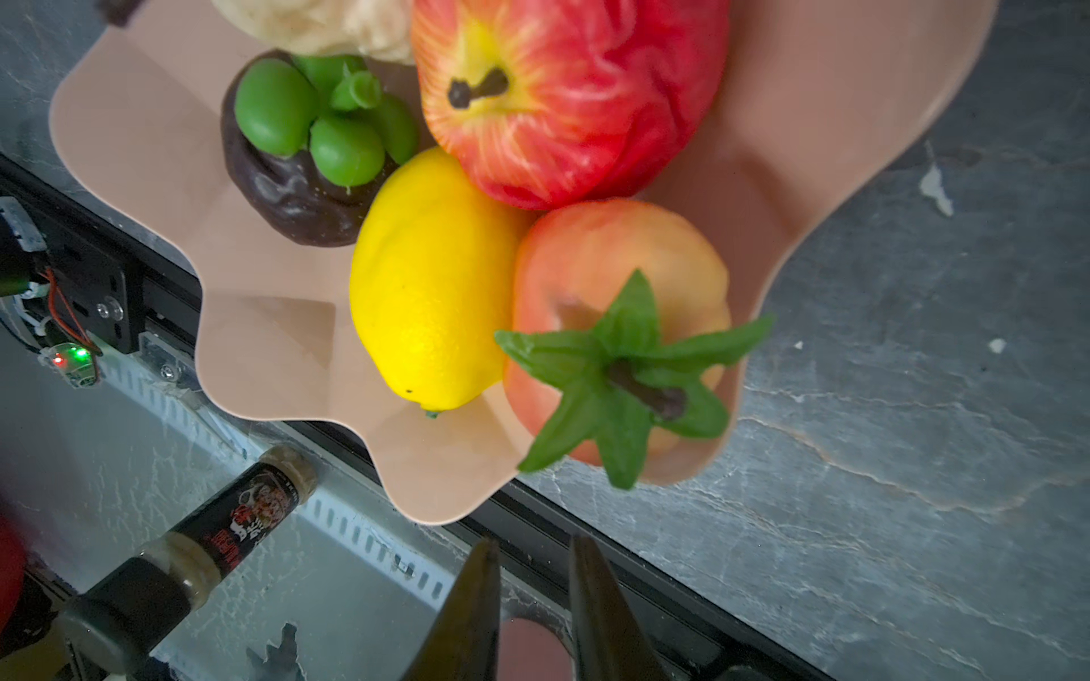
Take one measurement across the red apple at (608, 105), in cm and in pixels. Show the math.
Physical size ≈ 6.4 cm
Opposite edges: (422, 105), (710, 105)
Apparent size = 710 - 422 = 288 px
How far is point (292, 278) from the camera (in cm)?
17.0
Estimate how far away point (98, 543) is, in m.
0.403
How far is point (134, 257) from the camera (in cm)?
24.5
